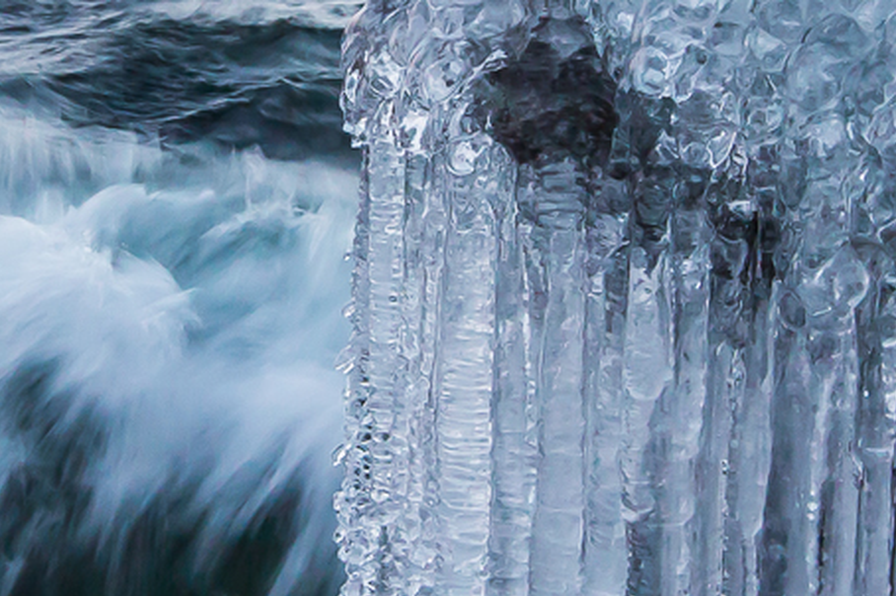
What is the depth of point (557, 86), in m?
2.567
